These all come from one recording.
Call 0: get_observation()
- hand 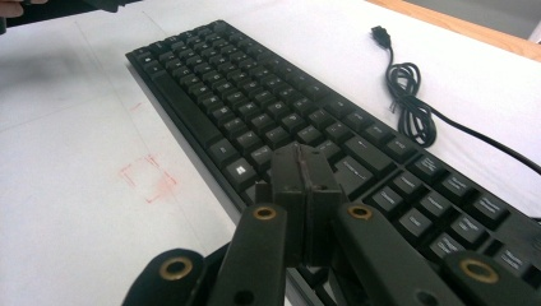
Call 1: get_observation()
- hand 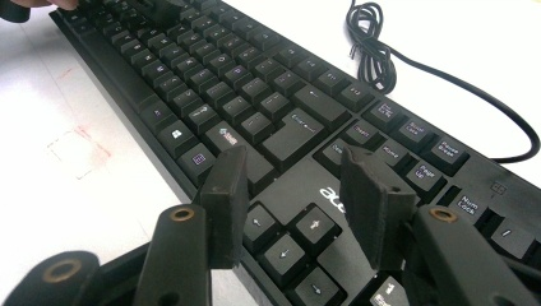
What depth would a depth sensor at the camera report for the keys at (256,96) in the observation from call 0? approximately 23.4 cm
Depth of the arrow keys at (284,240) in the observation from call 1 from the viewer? approximately 12.3 cm
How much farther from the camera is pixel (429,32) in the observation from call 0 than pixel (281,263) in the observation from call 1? 23.5 cm
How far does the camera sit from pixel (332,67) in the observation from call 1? approximately 18.9 cm
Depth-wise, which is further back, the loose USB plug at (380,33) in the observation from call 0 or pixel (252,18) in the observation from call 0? pixel (252,18) in the observation from call 0
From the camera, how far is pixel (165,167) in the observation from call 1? approximately 16.9 cm
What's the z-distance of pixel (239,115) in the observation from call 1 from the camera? approximately 16.5 cm
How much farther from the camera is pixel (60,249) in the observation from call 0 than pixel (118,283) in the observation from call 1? 11.0 cm
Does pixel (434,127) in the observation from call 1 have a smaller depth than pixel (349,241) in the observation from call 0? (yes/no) no
